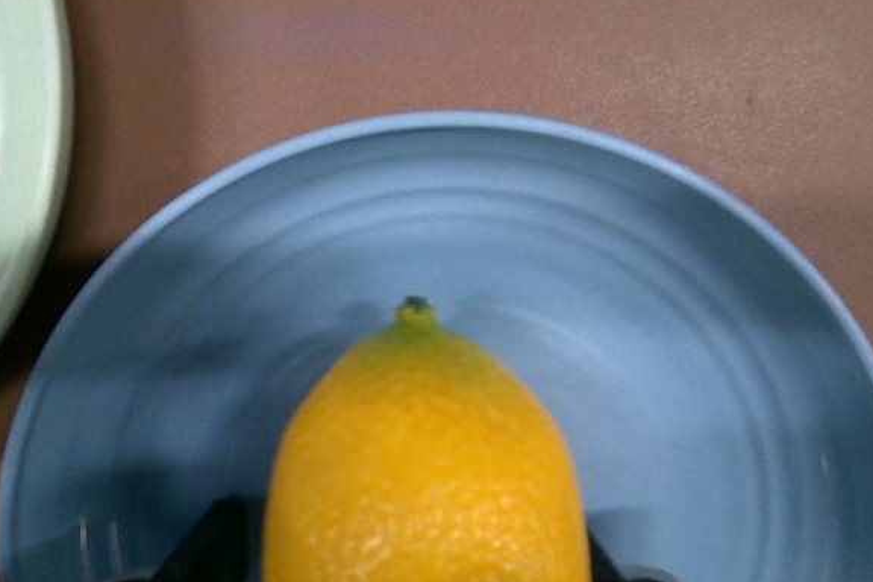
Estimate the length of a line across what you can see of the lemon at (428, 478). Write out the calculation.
True size ≈ 5.3 cm
Endpoints: (272, 478), (575, 478)
Apparent size = 575 − 272 = 303 px
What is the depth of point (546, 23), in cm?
13.4
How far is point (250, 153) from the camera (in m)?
0.139
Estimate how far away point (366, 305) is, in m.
0.137
